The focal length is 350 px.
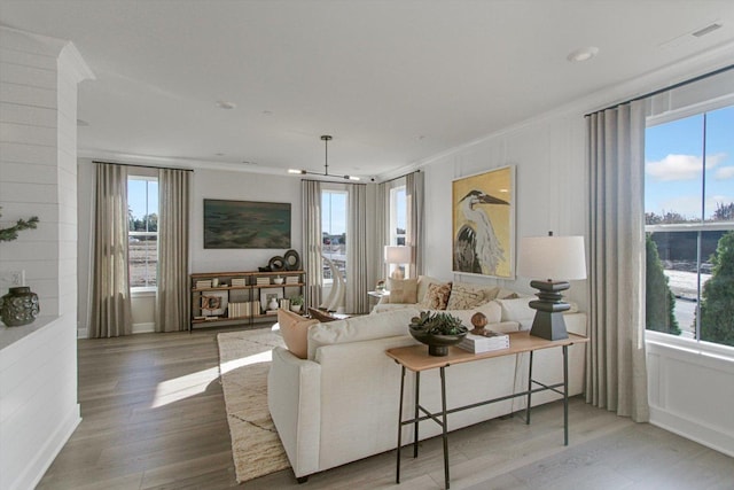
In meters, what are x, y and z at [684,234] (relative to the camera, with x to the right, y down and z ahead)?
(2.48, -0.08, 2.73)

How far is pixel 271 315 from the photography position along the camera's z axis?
6.10 metres

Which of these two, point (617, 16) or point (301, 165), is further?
point (301, 165)

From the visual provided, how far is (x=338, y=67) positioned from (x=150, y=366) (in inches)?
150

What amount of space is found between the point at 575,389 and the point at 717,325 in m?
1.16

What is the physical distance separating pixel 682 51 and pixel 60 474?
492cm

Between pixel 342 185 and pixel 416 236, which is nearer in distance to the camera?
pixel 416 236

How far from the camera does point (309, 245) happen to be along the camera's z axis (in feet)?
21.5

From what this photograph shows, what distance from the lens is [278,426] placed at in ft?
8.13

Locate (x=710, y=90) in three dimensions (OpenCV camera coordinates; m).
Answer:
(2.47, -1.11, 2.51)

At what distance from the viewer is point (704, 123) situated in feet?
8.55

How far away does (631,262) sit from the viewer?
2814mm

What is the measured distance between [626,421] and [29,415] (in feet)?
13.4

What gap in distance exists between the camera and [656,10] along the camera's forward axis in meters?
1.99

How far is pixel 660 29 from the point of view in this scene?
2.16m

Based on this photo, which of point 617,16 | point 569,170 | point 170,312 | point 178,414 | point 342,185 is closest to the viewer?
point 617,16

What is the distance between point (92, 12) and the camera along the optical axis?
203 centimetres

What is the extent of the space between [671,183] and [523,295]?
1672mm

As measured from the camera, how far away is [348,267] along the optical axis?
6.93m

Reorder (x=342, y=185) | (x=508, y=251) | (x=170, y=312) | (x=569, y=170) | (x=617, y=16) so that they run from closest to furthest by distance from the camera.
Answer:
1. (x=617, y=16)
2. (x=569, y=170)
3. (x=508, y=251)
4. (x=170, y=312)
5. (x=342, y=185)

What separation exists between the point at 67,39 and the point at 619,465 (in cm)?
457

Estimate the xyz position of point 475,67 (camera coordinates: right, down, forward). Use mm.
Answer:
(823, -1351, 2656)

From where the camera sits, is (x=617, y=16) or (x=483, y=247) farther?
(x=483, y=247)
